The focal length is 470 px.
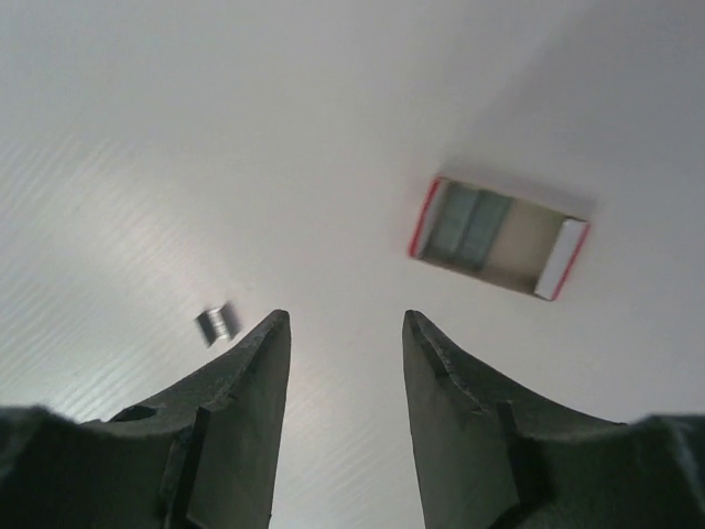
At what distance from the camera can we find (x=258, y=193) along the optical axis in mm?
218

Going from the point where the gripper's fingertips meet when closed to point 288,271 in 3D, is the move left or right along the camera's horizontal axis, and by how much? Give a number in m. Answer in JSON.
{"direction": "left", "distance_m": 0.028}

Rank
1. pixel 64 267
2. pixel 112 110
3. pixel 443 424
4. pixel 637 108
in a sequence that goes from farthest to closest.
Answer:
pixel 64 267
pixel 112 110
pixel 637 108
pixel 443 424

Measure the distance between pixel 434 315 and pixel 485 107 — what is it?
9.6cm

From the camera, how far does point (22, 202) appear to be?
9.07 inches

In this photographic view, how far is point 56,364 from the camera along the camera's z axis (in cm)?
25.3

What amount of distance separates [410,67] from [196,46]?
3.65 inches

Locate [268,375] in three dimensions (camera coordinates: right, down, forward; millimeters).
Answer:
(-18, 23, 99)

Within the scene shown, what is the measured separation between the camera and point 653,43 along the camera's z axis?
0.612 feet

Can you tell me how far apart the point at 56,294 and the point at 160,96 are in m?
0.117

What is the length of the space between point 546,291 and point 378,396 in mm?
96

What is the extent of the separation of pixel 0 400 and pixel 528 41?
32.5 cm

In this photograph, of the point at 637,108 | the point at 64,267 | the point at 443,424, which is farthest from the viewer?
the point at 64,267

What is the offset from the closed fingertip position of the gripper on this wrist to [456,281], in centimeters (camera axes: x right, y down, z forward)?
(5.1, -0.9, 7.1)

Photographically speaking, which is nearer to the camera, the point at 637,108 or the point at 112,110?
the point at 637,108

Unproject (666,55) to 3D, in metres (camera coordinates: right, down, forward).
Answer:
(0.125, -0.083, 0.187)

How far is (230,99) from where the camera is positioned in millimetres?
208

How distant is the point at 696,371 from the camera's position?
0.220 meters

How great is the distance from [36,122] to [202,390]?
0.664ft

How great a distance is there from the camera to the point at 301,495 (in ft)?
0.857

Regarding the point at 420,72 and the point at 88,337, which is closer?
the point at 420,72

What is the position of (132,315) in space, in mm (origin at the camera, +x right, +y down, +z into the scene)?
(-112, 26, 241)

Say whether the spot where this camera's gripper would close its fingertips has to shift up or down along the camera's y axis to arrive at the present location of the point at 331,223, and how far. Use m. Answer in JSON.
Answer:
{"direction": "up", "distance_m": 0.036}

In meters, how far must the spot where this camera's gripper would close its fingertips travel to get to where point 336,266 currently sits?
0.076

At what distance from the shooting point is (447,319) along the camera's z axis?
22.5cm

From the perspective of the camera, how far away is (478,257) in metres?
0.212
